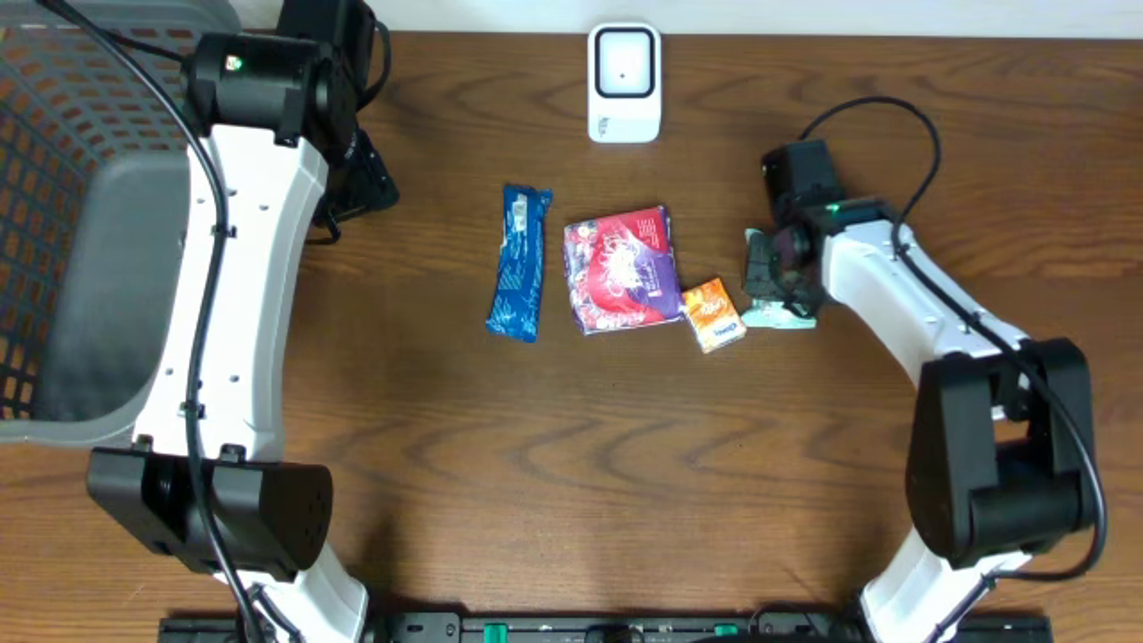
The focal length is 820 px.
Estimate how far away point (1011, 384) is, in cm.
50.5
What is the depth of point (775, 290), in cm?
83.7
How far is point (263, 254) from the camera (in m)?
0.437
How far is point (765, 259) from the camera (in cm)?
84.1
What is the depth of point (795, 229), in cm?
67.0
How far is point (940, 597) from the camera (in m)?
0.573
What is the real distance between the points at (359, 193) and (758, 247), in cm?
41.3
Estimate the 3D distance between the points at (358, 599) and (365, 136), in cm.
38.3
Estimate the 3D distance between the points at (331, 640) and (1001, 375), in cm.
51.7
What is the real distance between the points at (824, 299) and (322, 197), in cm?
50.5
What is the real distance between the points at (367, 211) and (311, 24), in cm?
16.6
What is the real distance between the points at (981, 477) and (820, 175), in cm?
33.1
